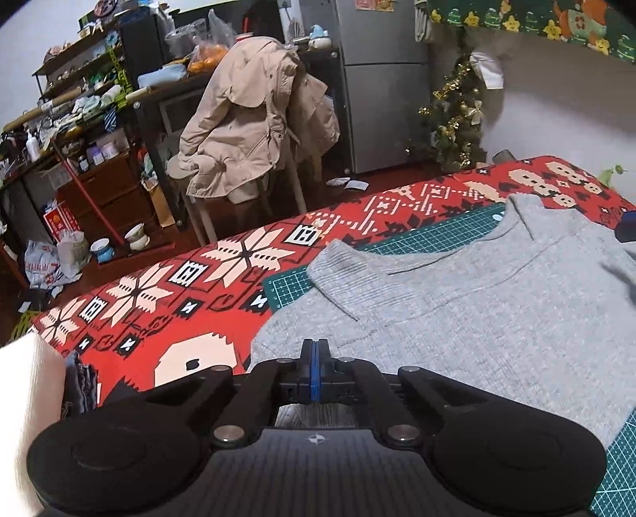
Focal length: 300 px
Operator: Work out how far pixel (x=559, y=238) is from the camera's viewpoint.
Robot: It's about 229 millimeters away.
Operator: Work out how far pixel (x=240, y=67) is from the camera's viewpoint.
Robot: It's about 675 millimeters away.
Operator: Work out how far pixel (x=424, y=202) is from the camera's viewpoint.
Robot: It's about 333 millimeters away.
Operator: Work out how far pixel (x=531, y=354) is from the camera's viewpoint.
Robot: It's about 155 millimeters away.
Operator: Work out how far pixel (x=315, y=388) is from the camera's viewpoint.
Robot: It's about 98 millimeters away.
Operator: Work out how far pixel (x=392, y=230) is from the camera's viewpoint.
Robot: It's about 298 millimeters away.
